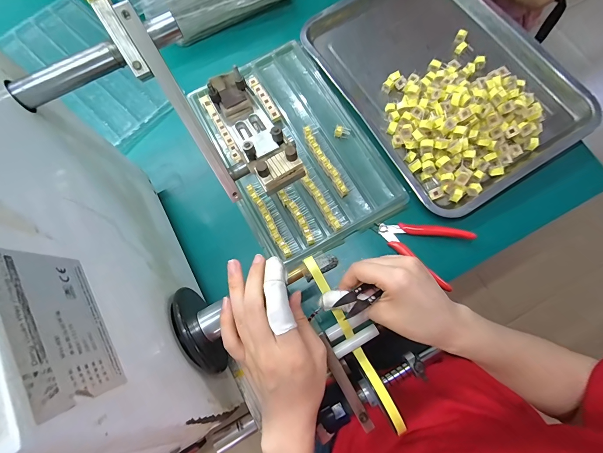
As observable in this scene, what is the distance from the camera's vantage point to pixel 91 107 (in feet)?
1.604

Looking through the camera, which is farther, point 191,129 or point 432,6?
point 432,6

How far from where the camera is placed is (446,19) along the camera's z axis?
49.2 cm

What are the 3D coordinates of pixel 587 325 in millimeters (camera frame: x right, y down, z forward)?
(1327, 460, 1410)

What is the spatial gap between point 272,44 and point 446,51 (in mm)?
299

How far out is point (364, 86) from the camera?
18.51 inches

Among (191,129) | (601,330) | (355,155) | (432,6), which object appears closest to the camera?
(191,129)

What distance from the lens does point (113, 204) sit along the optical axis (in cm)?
28.3

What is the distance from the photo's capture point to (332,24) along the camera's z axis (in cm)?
49.1

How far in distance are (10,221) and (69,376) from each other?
0.086m

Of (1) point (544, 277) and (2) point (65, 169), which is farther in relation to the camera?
(1) point (544, 277)

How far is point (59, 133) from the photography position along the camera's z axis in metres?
0.252

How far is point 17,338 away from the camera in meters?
0.128

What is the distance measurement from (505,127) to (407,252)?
0.732ft

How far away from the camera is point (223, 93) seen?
30.0 centimetres

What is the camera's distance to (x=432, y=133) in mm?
420

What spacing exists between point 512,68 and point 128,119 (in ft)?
1.993

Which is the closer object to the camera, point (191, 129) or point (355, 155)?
point (191, 129)

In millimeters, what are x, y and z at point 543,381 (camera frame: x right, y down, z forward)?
(237, 152, 298)

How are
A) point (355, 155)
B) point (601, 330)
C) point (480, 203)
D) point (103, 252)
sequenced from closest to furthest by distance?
point (103, 252) → point (480, 203) → point (355, 155) → point (601, 330)

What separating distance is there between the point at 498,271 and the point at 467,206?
4.832ft

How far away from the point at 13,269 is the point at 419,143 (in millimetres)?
423

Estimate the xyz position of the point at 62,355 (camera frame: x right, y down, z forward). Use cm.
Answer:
(-11.3, 6.1, 14.4)
